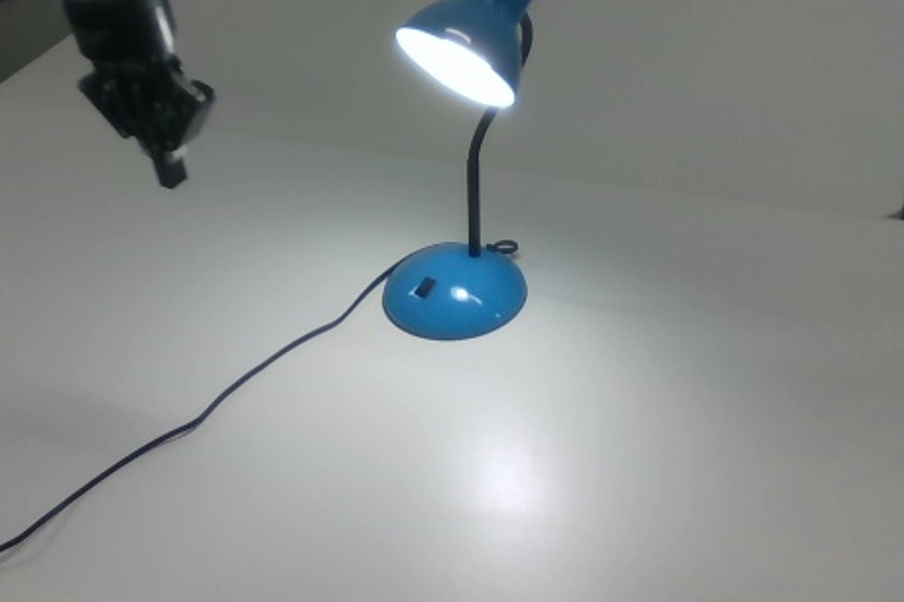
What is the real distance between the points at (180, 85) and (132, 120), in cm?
6.2
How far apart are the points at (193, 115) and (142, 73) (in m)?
0.05
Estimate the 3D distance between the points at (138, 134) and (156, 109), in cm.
3.8
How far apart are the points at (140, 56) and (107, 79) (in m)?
0.05
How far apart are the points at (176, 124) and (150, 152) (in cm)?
5.3
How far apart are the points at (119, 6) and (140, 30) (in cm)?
2.4
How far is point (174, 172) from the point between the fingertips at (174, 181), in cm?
2.2
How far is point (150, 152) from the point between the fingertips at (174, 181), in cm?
3.7
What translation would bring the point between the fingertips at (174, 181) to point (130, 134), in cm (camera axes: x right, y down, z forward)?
-3.1, -3.7, -2.0
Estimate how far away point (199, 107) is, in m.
0.90
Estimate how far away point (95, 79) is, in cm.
94.5
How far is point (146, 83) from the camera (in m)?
0.90
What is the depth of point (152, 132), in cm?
92.7
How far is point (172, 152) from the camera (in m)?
0.94
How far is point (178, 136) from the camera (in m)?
0.91
